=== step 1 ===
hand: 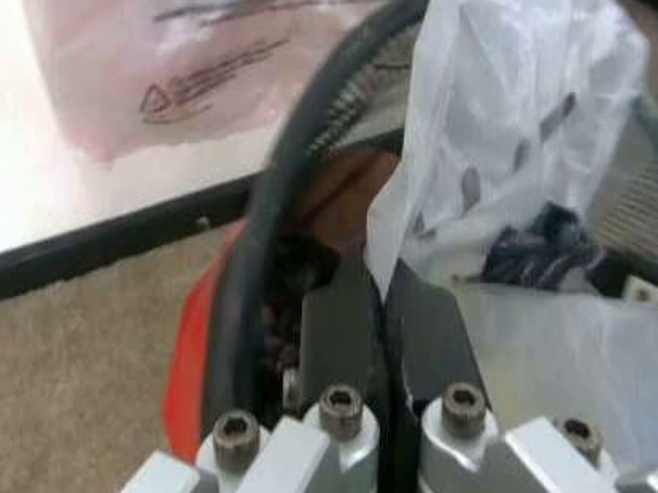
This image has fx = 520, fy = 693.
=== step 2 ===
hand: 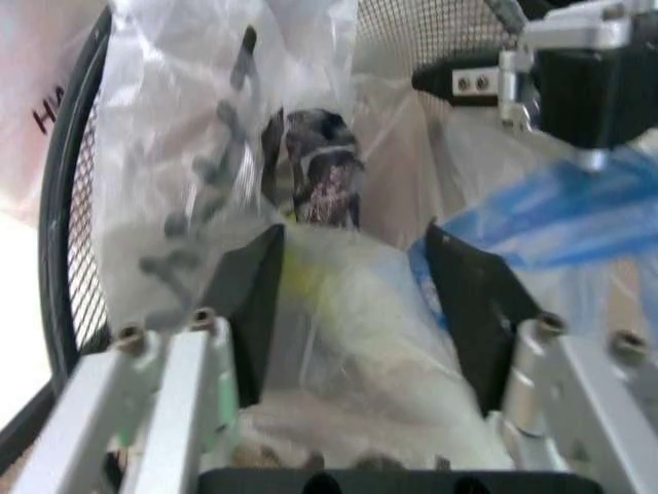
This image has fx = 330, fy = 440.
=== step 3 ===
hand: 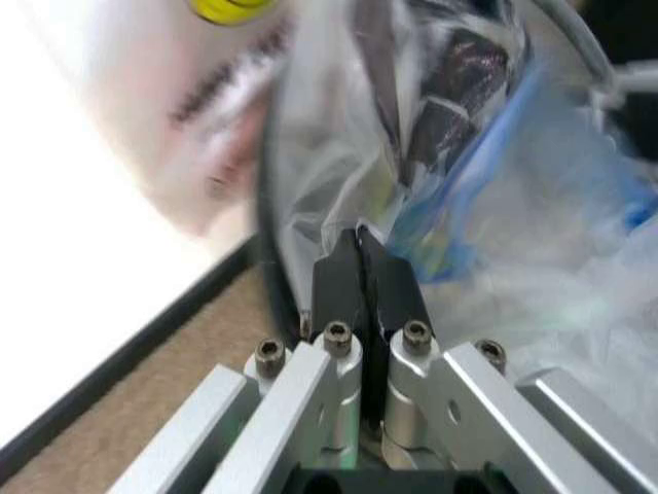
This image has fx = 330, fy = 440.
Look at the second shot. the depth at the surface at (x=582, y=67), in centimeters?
11.6

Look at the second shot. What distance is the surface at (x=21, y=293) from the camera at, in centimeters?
34.5

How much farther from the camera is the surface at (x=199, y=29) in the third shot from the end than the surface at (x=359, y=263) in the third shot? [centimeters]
19.8

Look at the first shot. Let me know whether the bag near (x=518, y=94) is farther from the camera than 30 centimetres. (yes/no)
no

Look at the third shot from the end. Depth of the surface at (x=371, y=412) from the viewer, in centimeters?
9.6

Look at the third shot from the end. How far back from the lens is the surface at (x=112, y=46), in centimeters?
29.4

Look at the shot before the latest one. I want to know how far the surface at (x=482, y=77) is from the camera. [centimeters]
17.2

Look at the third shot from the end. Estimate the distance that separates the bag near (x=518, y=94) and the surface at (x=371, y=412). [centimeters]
10.1

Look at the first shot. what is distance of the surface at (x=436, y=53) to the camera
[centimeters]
14.4

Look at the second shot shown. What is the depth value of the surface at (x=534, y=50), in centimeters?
14.0

